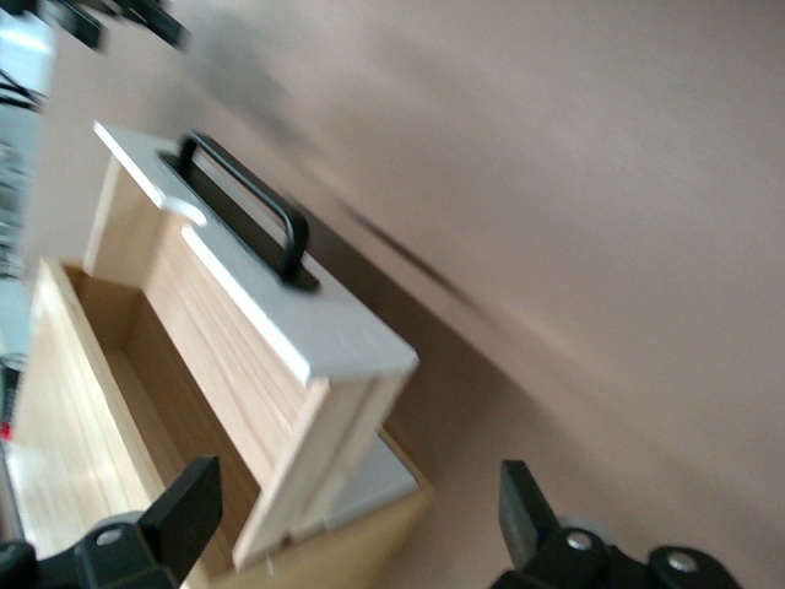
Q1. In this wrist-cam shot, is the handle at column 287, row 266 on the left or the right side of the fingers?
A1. Left, I think.

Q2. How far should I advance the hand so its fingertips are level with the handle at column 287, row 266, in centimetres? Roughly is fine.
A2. Something like 14 centimetres.

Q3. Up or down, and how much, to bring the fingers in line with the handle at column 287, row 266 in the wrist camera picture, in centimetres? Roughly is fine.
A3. Target offset 6 centimetres up.

